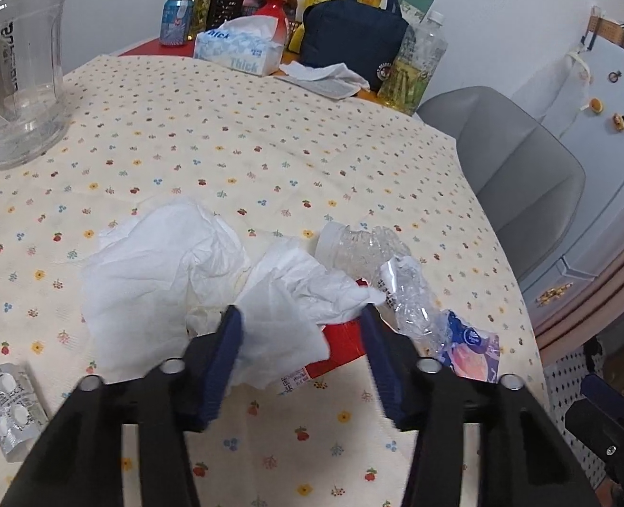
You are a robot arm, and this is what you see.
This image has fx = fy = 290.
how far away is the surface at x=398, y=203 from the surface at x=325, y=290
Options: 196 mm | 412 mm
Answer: 196 mm
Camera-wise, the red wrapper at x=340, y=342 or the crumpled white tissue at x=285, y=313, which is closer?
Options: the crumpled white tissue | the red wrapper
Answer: the crumpled white tissue
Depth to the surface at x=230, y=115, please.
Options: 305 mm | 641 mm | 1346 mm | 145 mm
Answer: 305 mm
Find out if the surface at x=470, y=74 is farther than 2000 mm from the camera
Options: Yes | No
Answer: No
